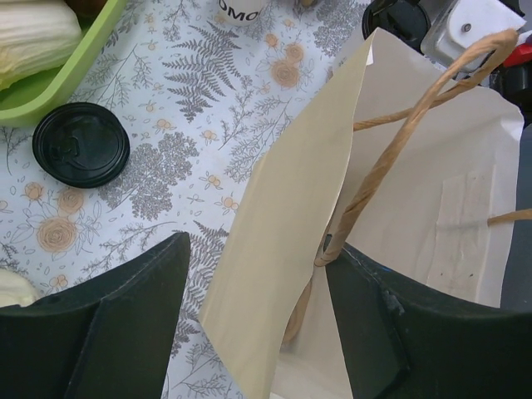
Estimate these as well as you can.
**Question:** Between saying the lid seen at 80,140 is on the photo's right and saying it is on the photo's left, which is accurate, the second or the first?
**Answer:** the second

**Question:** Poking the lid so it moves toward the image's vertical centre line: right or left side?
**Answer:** left

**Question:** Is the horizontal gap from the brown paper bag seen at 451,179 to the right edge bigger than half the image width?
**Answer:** no

